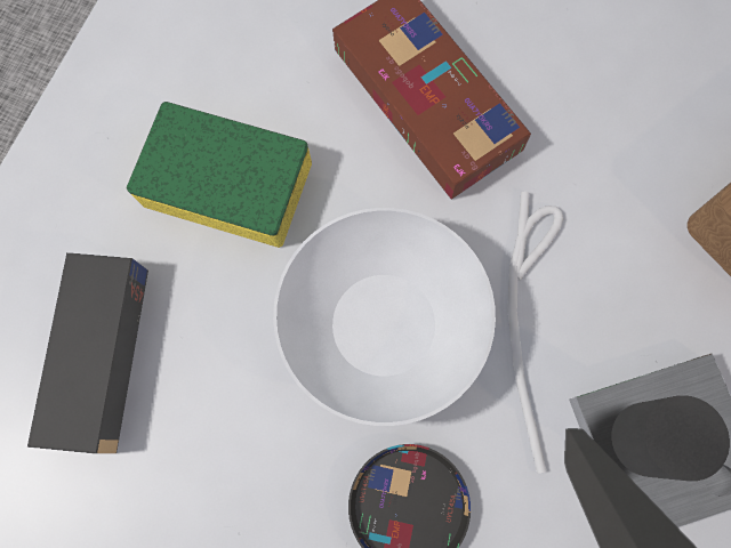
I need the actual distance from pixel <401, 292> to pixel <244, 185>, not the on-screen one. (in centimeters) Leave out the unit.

11.8

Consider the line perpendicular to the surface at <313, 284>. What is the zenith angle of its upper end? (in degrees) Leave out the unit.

50

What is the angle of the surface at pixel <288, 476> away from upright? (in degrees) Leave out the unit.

90

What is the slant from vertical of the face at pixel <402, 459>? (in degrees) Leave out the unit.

90

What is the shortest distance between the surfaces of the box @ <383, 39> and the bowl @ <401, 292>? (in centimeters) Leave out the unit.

3.5

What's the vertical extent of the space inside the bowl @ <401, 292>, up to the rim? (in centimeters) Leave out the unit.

4.0

